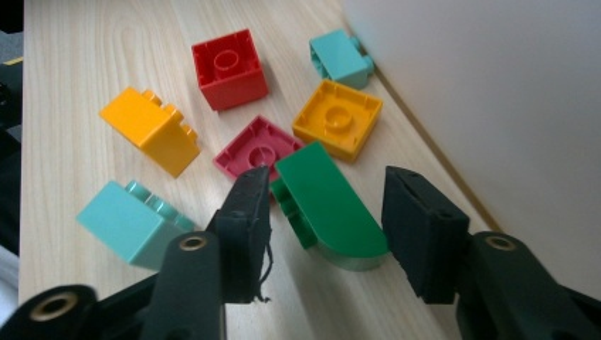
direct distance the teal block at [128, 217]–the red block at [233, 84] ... 3 in
